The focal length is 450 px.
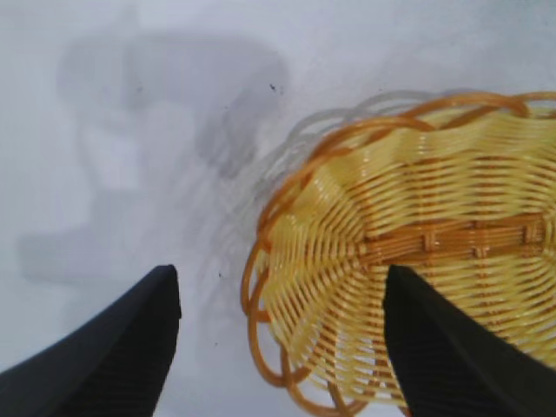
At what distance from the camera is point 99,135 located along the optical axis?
0.589 feet

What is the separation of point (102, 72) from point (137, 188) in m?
0.046

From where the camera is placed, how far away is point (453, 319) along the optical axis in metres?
0.092

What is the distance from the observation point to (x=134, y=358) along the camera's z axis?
9.0cm

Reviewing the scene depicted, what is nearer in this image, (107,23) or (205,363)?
(107,23)

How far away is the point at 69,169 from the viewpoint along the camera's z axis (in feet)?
0.603

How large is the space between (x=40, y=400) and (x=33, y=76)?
0.490 feet

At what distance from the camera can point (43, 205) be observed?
0.187 meters

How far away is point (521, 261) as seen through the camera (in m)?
0.171

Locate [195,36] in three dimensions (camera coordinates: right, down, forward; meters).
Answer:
(-0.033, -0.060, 0.167)

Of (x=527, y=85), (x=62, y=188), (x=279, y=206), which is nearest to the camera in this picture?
(x=279, y=206)

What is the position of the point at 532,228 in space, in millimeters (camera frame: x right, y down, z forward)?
(93, 12, 169)

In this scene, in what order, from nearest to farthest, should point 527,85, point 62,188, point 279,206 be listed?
point 279,206
point 527,85
point 62,188

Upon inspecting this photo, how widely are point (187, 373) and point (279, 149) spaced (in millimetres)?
105

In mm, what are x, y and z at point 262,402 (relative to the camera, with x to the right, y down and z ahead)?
(-9, 89, 195)

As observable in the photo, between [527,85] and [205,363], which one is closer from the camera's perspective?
[527,85]

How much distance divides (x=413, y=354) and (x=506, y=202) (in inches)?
3.47

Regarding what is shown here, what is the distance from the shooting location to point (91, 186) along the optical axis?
7.26 inches

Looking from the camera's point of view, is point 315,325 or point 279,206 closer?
point 279,206

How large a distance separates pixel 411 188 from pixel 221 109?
0.252ft

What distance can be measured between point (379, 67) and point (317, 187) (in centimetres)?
5.6

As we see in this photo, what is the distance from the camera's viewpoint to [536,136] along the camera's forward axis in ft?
0.512

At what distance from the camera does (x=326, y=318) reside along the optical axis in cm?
16.7
